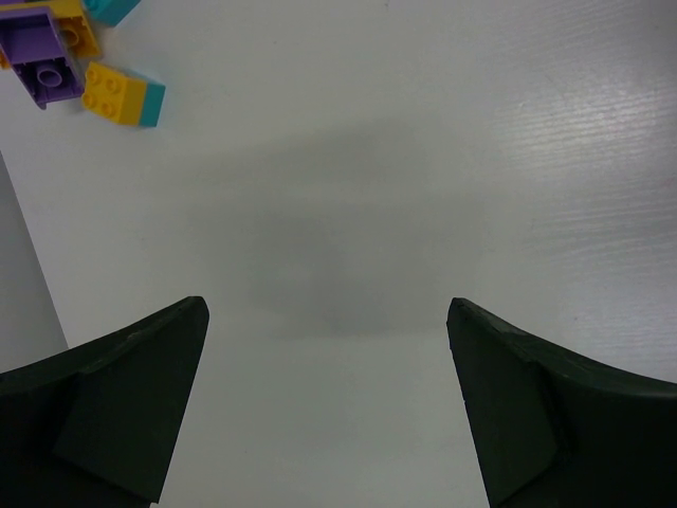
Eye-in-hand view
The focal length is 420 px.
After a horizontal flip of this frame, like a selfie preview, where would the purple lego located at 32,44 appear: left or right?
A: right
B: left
A
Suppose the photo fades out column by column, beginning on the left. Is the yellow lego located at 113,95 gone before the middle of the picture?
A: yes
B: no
A
